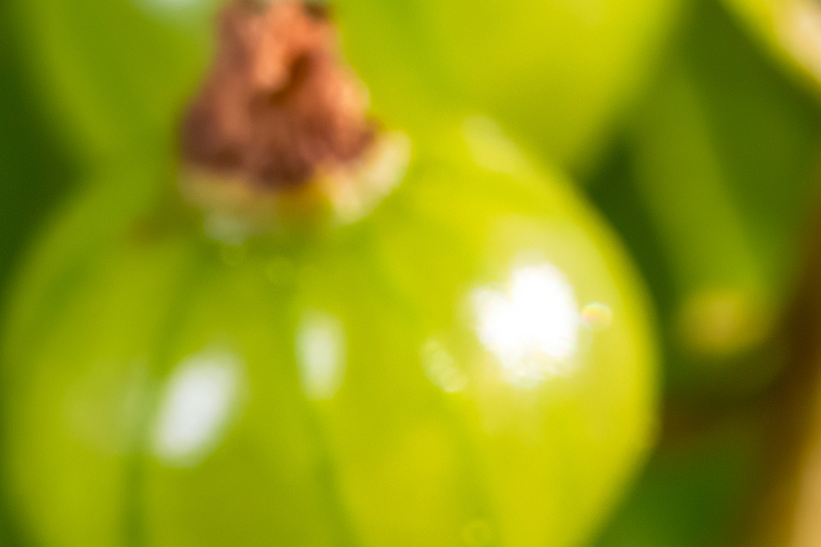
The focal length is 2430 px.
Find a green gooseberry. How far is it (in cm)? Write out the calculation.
Location: (320, 409)
Edges: (8, 488), (644, 318)
Apparent span = sqrt((644 - 8)**2 + (488 - 318)**2) = 658 px
Actual span ~ 1.2 cm
Depth = focal length * actual span / apparent span = 2430 * 1.2 / 658 = 4.4 cm
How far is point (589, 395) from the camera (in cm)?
4.5
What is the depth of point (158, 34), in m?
0.05
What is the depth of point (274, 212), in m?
0.04
